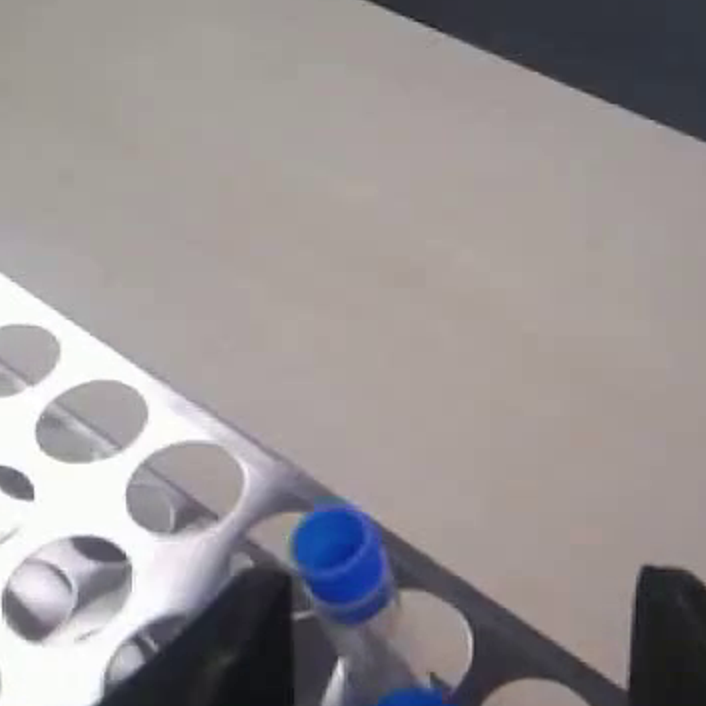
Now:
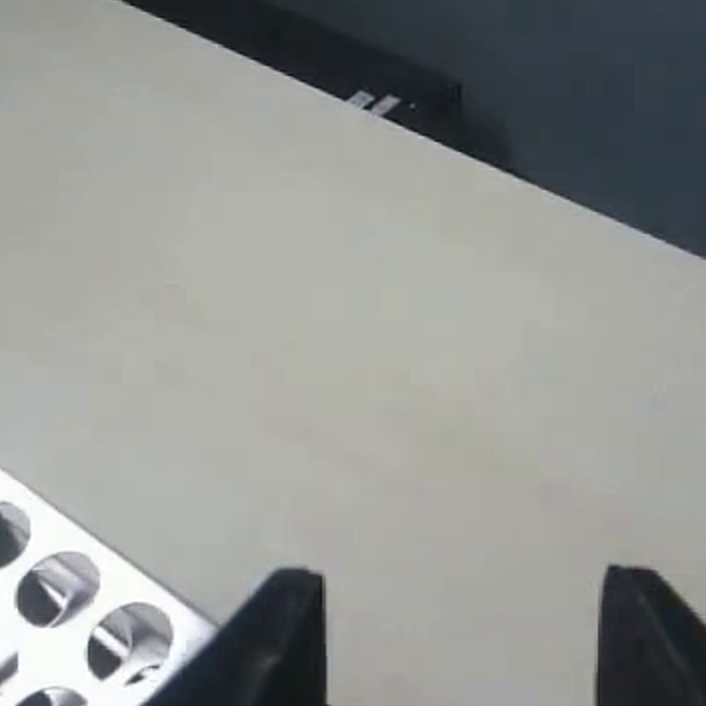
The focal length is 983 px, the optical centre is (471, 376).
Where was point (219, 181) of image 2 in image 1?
[159, 16]
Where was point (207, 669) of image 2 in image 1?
on the gripper
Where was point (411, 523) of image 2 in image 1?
[320, 325]
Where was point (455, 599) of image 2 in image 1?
[358, 396]
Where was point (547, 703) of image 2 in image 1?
[448, 497]
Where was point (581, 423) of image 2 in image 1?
[518, 249]
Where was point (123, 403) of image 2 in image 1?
[20, 198]
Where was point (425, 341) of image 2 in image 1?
[359, 167]
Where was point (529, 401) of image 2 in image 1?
[464, 226]
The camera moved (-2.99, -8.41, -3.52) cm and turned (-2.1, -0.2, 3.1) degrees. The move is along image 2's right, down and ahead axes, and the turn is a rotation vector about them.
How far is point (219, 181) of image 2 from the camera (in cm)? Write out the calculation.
Match in image 1: (159, 16)
Lens distortion: small
Corrected for the turn = (159, 16) rotated by (2.1, 0.2, -3.1) degrees = (138, -7)
Disparity in y = -7 - 181 = -188 px
Pixels from centre = -7 - 376 = -383 px
Depth = (focal length * move down - pixels from centre * move ahead) / disparity = (983 * (-8.41) - (-383) * (-3.52)) / (-188) = (-8267.03 - 1348.16) / (-188) = -9615.19 / (-188) = 51.1 cm
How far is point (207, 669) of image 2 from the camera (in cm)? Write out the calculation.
Match in image 1: it moves with the camera, so can't triangulate
Estimated depth ≈ 9.0 cm
